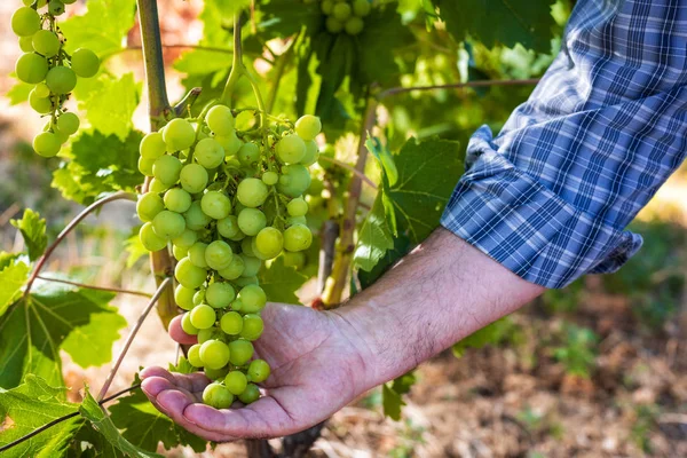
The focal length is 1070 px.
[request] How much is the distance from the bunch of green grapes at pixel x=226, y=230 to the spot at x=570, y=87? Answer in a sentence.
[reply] That's roughly 325 millimetres.
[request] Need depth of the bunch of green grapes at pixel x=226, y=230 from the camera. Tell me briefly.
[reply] Somewhere near 714 millimetres.
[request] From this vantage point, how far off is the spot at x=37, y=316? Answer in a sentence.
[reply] The depth is 911 millimetres.
